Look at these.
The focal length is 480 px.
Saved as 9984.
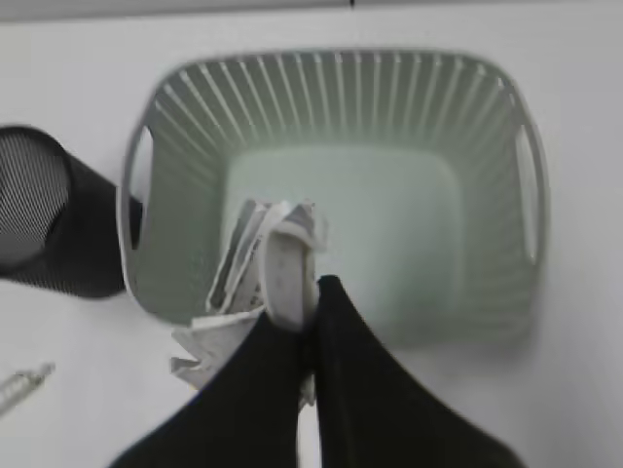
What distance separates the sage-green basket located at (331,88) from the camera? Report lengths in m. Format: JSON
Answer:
{"answer_m": 0.29}
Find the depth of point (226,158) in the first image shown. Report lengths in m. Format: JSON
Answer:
{"answer_m": 0.32}
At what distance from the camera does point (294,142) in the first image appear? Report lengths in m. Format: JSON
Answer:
{"answer_m": 0.32}
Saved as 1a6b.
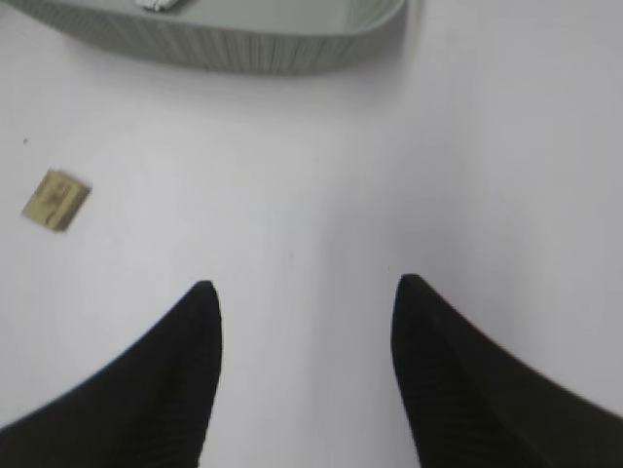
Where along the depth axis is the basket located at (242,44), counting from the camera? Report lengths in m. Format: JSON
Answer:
{"answer_m": 0.22}
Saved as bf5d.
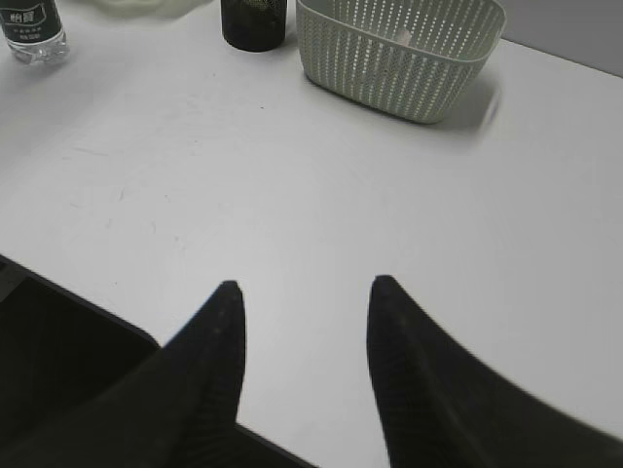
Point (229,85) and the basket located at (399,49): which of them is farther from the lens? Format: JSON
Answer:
{"answer": "point (229,85)"}
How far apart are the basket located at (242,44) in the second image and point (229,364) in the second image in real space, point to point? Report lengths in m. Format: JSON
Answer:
{"answer_m": 0.18}
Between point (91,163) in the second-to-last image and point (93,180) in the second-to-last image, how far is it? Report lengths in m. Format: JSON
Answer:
{"answer_m": 0.01}
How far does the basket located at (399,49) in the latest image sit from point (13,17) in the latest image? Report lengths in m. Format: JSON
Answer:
{"answer_m": 0.38}
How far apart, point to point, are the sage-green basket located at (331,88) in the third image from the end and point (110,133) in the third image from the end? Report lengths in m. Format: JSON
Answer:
{"answer_m": 0.17}
